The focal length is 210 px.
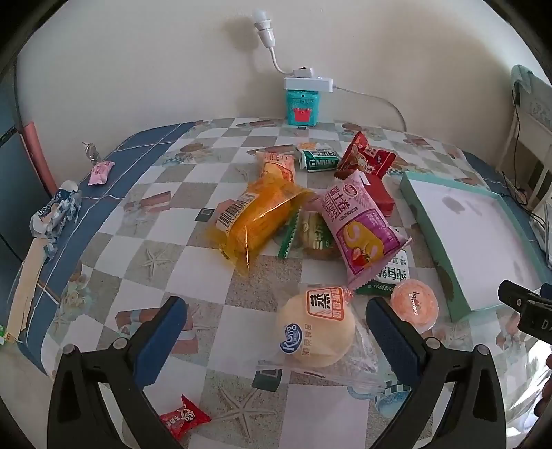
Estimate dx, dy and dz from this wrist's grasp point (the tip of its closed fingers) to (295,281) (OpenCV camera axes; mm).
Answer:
(20, 7, 69)

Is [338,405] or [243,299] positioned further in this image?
[243,299]

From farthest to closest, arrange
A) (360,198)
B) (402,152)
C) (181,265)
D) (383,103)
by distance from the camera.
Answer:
(383,103)
(402,152)
(181,265)
(360,198)

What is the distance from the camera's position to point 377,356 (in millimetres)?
144

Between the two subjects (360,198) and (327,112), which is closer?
(360,198)

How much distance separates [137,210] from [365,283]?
0.324 m

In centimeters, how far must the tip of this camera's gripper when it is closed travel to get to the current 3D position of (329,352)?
5.2

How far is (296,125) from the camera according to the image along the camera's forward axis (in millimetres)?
475

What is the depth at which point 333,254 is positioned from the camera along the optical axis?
8.28 inches

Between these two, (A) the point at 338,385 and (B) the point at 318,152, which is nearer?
(A) the point at 338,385

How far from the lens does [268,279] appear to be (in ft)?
0.663

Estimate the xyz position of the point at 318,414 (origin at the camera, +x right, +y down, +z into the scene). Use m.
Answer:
(0.033, 0.134, 0.117)

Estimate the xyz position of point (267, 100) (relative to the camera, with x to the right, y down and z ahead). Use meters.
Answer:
(-0.020, -0.372, 0.489)

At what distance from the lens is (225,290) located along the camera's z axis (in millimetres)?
194

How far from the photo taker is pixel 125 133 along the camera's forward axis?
0.573 metres

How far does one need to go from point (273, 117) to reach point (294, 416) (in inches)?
24.13

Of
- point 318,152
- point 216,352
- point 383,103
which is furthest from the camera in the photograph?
point 383,103

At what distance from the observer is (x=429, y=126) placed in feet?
1.460

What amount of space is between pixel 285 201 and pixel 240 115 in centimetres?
45.4

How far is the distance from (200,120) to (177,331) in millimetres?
628

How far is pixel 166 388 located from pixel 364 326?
0.597 feet

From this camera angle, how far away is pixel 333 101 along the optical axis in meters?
0.465

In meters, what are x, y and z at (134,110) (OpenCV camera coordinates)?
(-0.482, -0.438, 0.509)

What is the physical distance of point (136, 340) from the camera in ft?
0.204

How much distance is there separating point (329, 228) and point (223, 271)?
11.4cm

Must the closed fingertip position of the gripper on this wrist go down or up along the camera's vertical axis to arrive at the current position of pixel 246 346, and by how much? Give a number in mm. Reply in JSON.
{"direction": "down", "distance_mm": 56}

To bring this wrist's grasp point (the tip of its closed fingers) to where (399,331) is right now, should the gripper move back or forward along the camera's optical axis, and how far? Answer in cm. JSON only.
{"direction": "back", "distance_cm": 5.9}
